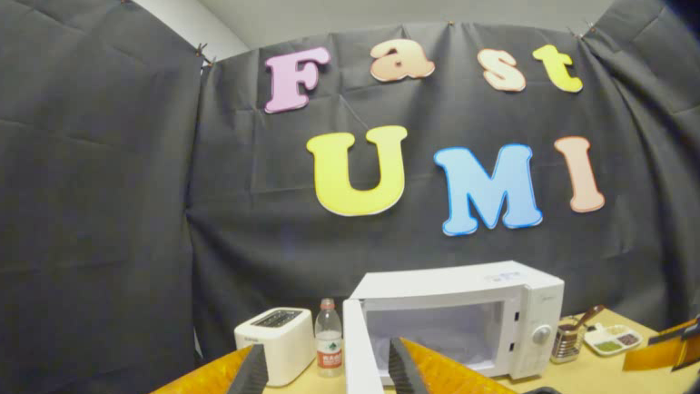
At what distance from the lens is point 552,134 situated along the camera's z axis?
2.966ft

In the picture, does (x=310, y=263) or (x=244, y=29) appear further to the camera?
(x=244, y=29)

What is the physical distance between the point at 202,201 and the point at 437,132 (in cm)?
90.7

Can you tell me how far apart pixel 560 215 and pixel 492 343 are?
0.613 meters

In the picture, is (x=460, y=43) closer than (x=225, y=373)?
No

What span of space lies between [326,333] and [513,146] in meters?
0.920

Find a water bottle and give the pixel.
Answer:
(330, 336)

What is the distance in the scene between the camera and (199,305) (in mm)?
925

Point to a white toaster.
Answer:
[279, 340]

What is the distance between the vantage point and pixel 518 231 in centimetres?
85.1

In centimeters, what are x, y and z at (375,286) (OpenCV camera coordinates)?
(6.0, 22.6, 61.9)

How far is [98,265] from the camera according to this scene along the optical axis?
563 millimetres

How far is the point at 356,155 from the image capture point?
994 millimetres

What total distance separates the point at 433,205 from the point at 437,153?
0.204m

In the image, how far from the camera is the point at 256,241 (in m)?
0.943

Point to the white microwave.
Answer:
(459, 310)

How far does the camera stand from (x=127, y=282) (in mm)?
646

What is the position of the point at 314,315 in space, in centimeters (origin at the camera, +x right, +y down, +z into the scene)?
(-11.1, 44.2, 87.7)

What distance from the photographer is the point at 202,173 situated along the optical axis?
1025 millimetres

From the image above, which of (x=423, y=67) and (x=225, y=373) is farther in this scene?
(x=423, y=67)
